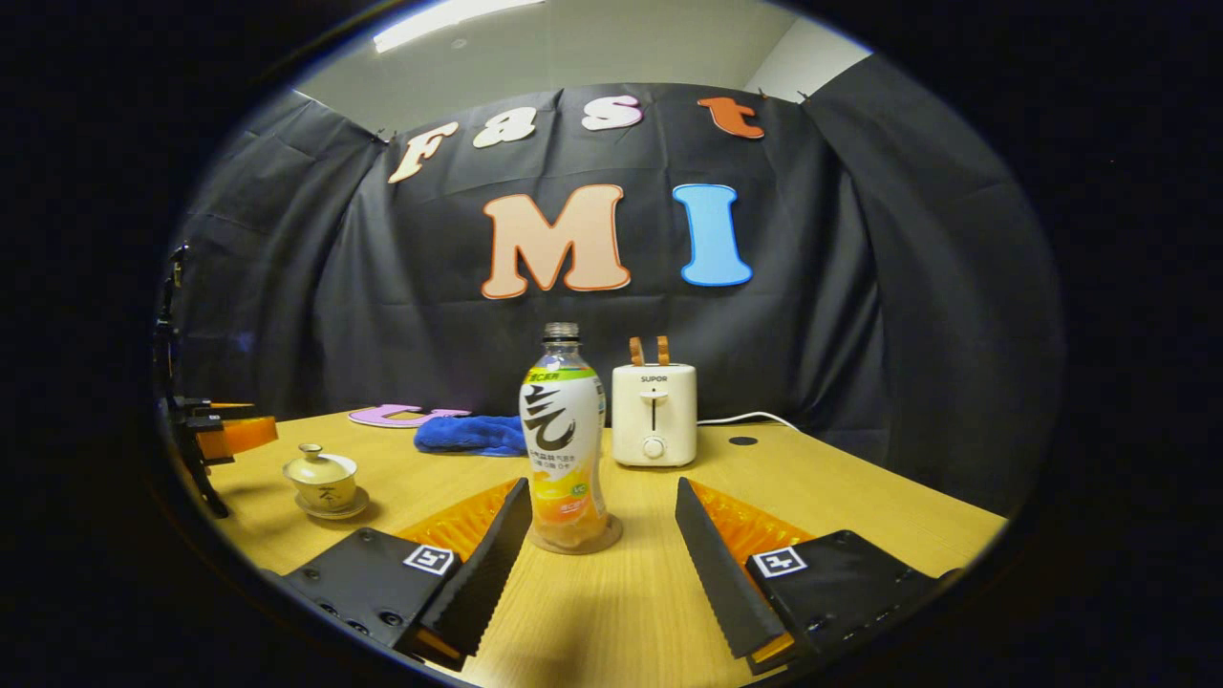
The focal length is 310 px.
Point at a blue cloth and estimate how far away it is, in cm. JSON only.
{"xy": [485, 436], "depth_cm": 50.9}
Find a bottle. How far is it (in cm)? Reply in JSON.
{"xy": [562, 404], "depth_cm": 21.4}
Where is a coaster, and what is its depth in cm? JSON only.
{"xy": [609, 538], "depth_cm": 23.9}
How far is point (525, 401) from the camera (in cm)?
21.9
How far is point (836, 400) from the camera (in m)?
0.663
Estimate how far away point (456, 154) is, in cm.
75.4
